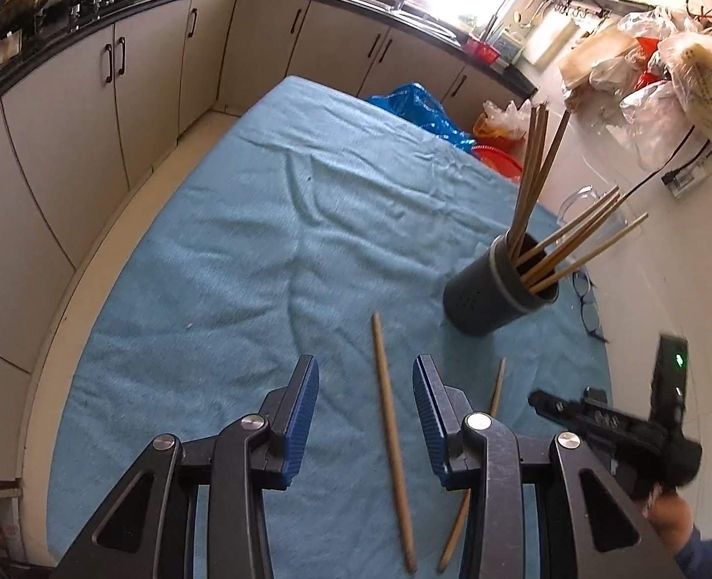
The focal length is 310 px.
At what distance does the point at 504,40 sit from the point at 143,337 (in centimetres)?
191.6

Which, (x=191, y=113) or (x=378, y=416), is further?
(x=191, y=113)

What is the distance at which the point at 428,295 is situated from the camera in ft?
1.04

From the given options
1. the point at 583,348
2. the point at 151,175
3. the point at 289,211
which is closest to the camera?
the point at 289,211

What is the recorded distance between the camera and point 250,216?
0.910 ft

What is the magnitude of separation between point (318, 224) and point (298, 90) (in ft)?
0.95

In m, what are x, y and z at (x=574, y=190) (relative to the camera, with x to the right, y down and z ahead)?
(0.679, -0.307, 0.741)

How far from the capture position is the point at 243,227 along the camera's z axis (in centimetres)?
26.9

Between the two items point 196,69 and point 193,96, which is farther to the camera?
point 193,96

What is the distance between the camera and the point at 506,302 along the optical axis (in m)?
0.25

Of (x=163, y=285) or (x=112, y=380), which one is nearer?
(x=112, y=380)

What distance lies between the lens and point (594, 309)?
465 mm

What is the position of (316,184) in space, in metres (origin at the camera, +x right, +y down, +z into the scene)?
(-0.045, -0.118, 0.330)

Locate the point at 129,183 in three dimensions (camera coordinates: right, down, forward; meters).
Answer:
(-0.886, -0.405, 0.895)

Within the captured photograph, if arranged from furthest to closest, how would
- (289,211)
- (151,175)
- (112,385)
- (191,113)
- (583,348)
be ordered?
(191,113), (151,175), (583,348), (289,211), (112,385)

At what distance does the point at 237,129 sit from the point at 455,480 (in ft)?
1.31

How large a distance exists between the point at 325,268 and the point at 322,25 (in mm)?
1299

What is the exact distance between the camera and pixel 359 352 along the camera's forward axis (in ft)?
0.84

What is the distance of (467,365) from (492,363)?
3.9 cm

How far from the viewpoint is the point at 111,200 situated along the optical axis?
2.676 feet

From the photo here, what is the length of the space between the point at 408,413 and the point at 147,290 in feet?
0.79

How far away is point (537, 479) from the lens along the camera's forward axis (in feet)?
0.20

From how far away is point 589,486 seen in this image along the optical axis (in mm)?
47
